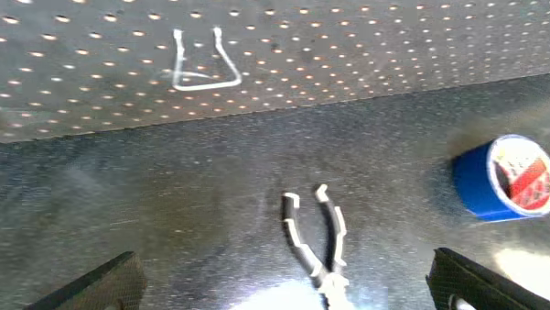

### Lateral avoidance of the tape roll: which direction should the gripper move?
Left.

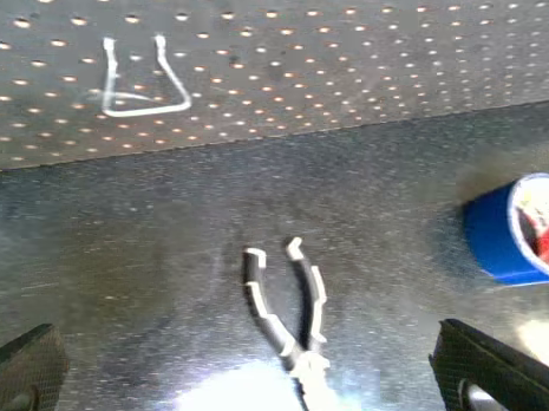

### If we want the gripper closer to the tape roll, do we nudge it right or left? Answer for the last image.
Right.

